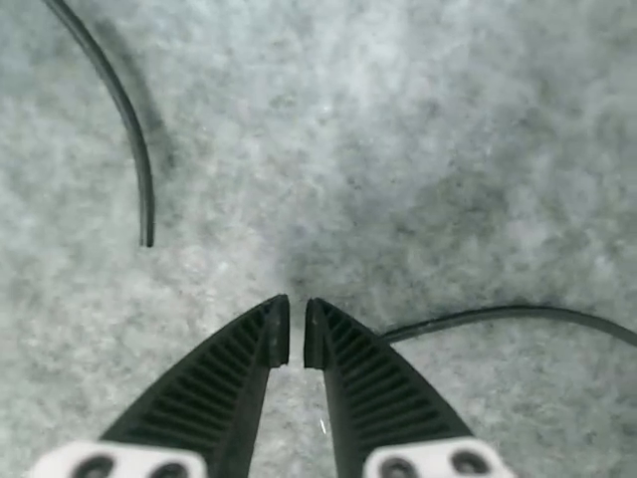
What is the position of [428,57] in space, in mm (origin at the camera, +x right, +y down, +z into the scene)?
(23, -42, 103)

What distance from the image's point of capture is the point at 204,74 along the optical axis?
0.104 metres

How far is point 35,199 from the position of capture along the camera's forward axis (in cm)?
11.3

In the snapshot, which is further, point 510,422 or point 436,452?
point 510,422

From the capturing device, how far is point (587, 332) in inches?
5.07

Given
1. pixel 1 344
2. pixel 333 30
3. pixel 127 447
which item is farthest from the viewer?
pixel 1 344

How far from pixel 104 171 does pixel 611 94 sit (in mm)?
123

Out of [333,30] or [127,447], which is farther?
[333,30]

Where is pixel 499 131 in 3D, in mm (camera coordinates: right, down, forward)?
(41, -26, 109)

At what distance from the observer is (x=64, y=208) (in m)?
0.114

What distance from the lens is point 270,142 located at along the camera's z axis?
0.109 meters

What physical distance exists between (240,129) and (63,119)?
0.042 m

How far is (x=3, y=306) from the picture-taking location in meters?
0.123

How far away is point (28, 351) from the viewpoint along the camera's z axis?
0.128 metres

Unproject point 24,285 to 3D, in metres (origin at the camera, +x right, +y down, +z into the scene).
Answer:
(-0.082, 0.012, 0.121)

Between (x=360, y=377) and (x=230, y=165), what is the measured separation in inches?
2.32

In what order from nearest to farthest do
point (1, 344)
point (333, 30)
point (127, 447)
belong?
1. point (127, 447)
2. point (333, 30)
3. point (1, 344)

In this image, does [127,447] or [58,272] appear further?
[58,272]

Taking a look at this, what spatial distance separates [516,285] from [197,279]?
0.284 feet

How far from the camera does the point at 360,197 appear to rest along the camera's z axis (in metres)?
0.114

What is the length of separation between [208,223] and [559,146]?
0.294 feet

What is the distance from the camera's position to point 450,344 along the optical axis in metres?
0.130
